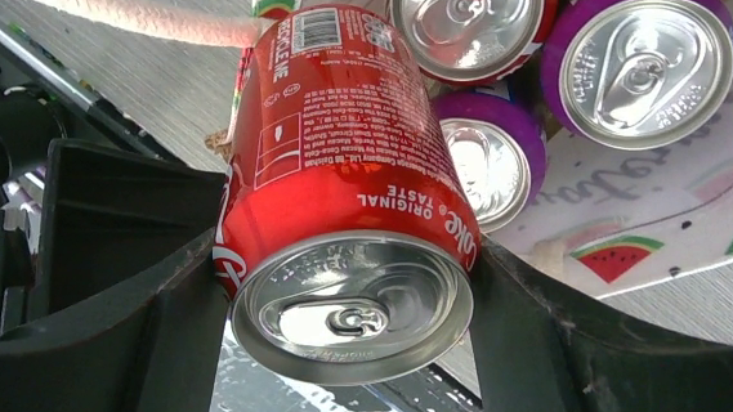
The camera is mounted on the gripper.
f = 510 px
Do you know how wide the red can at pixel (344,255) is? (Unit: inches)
It measures about 2.2 inches.
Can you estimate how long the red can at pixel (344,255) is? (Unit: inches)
Roughly 4.3 inches at its longest.
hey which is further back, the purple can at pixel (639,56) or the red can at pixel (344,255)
The purple can is further away.
